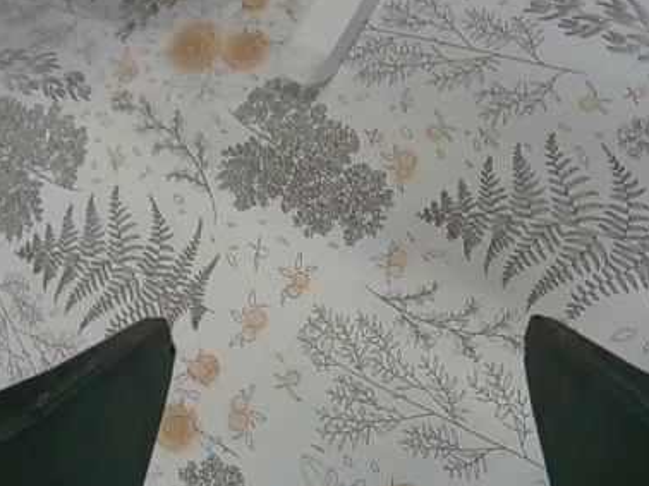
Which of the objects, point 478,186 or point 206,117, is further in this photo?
point 206,117

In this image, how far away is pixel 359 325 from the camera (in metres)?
0.39

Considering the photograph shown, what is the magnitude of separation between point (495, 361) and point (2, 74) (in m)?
0.42

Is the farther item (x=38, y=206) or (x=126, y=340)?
(x=38, y=206)

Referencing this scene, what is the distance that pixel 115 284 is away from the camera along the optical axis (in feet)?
1.48

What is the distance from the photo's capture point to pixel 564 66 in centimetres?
38.8

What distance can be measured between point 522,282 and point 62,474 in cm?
30.8

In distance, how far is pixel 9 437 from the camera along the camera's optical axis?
84 mm

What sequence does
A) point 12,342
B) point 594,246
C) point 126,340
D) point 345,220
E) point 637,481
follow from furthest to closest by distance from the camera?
point 12,342 > point 345,220 > point 594,246 > point 126,340 > point 637,481

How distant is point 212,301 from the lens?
42.5 cm

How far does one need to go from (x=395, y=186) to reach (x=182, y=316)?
156 millimetres

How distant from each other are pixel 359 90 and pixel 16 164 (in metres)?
0.26

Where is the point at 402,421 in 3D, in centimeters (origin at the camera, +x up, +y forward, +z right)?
(-9.9, 37.1, 4.3)

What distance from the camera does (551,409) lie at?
0.426 ft

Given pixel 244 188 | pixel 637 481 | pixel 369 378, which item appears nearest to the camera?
pixel 637 481

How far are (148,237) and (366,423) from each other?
0.19 meters

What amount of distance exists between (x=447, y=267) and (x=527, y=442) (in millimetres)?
104

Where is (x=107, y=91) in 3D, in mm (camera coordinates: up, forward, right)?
(108, 489, -155)

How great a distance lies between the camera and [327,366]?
392 mm

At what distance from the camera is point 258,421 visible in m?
0.40

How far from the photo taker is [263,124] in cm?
44.2

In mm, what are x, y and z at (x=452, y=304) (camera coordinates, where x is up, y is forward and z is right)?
(-35, 377, 72)
